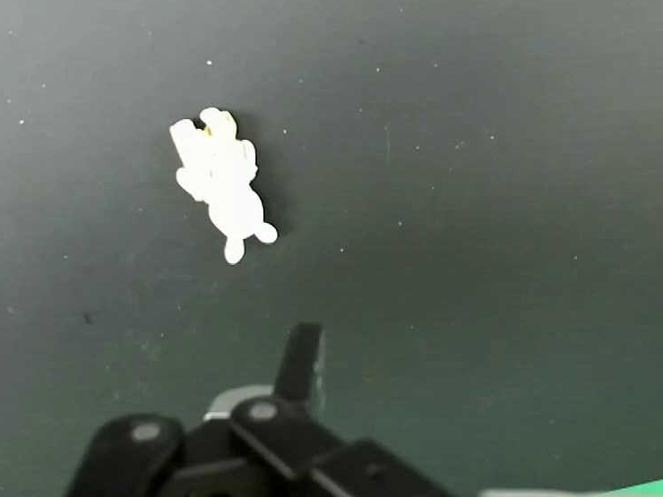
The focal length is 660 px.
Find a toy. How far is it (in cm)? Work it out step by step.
Pixel: (219, 157)
Endpoints: (191, 120), (258, 239)
Span in the image = √((258 − 191)² + (239 − 120)²) = 137 px
Actual span ≈ 8.7 cm
Distance from the camera = focal length × actual span / span in the image = 660 × 8.7 / 137 = 41.9 cm
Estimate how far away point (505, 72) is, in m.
0.41
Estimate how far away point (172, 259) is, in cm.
46.6
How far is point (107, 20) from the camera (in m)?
0.38
